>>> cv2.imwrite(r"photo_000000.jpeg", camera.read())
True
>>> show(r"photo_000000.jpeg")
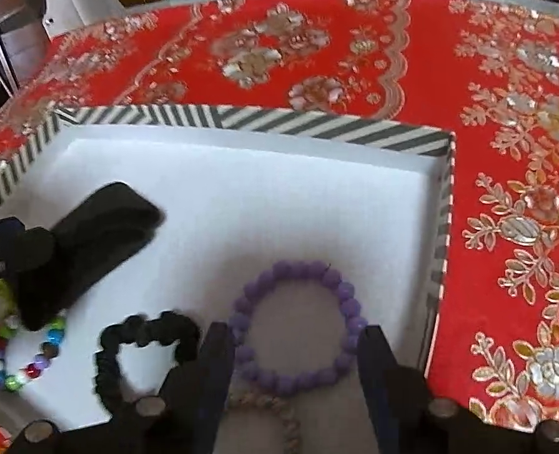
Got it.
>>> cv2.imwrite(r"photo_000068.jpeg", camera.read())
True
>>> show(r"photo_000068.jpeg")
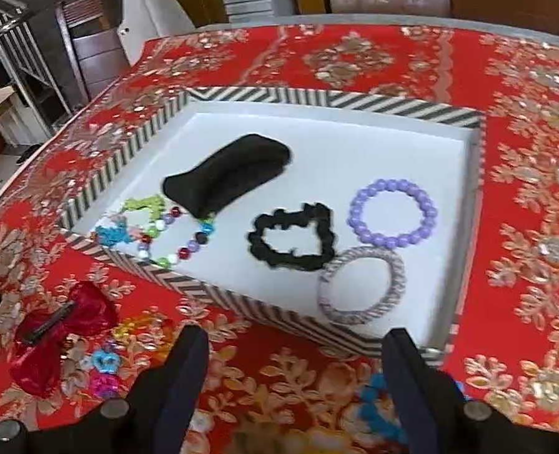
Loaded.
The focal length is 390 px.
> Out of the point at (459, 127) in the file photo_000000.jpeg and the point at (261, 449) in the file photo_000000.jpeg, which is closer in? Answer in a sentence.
The point at (261, 449) in the file photo_000000.jpeg is the nearer one.
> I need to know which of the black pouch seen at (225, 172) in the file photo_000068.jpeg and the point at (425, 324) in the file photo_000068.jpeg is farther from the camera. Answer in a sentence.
I think the black pouch seen at (225, 172) in the file photo_000068.jpeg.
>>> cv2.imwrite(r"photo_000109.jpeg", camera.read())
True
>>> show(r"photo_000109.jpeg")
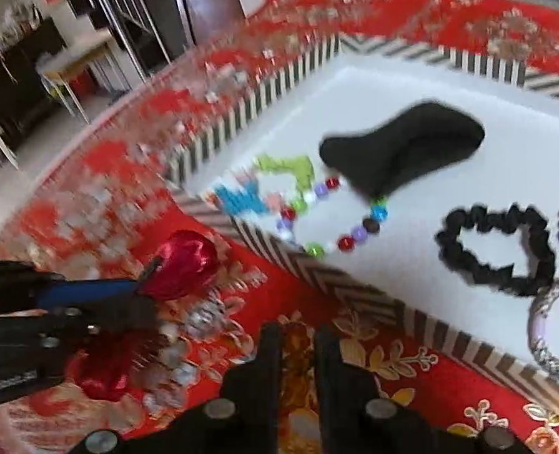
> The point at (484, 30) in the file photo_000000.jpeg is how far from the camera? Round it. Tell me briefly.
Roughly 32 centimeters.
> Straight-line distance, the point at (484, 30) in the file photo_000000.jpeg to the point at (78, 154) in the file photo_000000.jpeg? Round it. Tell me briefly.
Close to 42 centimeters.
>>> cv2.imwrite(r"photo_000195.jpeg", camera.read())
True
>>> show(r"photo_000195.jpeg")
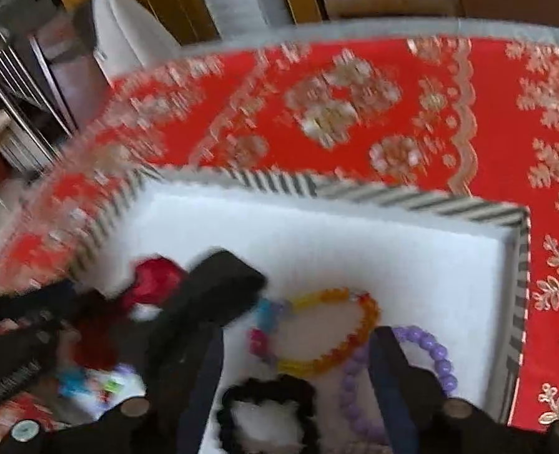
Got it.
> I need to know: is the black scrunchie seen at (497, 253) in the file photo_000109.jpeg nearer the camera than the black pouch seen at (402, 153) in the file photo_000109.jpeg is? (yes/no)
yes
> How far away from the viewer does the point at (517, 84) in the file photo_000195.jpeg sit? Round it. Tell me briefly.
Somewhere near 32 centimeters.
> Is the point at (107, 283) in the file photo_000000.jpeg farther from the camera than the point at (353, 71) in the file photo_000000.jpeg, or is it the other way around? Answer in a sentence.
It's the point at (353, 71) in the file photo_000000.jpeg.
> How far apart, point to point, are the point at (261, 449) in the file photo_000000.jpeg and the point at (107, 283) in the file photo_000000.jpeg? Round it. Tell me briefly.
Roughly 14 centimeters in a straight line.
